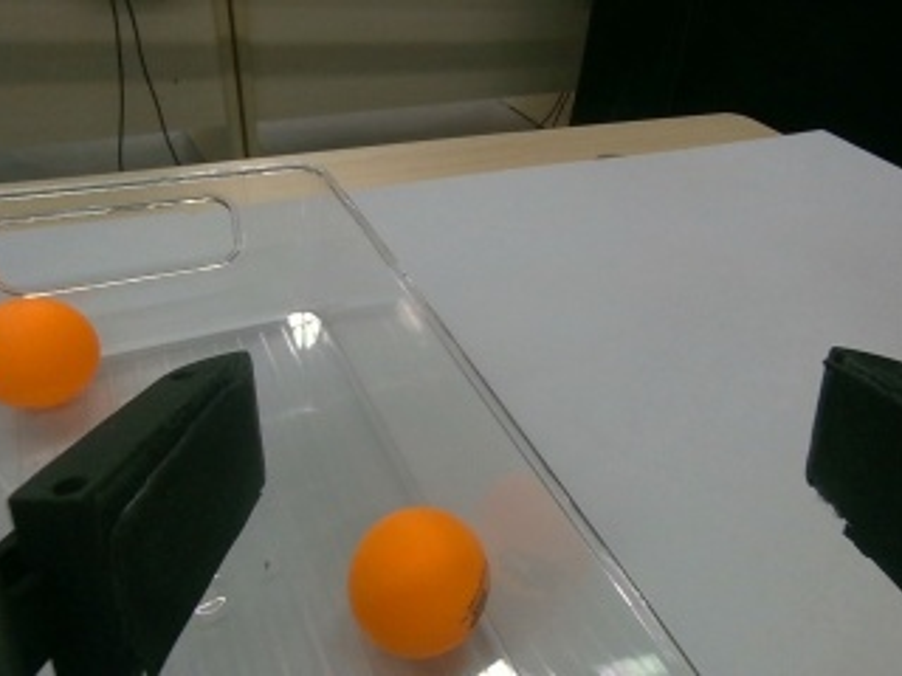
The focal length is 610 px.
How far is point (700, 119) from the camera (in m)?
0.65
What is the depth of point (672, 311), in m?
0.34
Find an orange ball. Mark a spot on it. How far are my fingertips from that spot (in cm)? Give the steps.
Where the fingertips would meet: pixel (526, 378), depth ≈ 11.4 cm
Orange ball: pixel (418, 570), depth ≈ 16.5 cm
Ahead = object depth - fingertip depth = 16.5 - 11.4 = 5.1 cm
Right of the fingertips ≈ -2.5 cm
Down from the fingertips ≈ 5.5 cm
Straight-line distance = √(ahead² + right² + down²) = √(5.1² + (-2.5)² + 5.5²) = 7.9 cm
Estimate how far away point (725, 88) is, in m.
1.22
